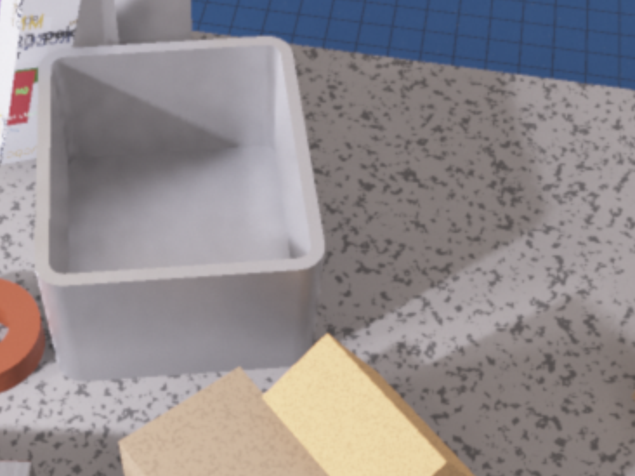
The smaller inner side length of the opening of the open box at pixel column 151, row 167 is 13 cm.
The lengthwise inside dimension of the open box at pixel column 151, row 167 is 15 cm.
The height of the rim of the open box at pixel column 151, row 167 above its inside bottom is 8 cm.
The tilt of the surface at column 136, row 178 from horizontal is 0°.
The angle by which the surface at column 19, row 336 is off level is 0°.
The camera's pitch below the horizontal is 51°.
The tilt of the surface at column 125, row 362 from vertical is 0°.
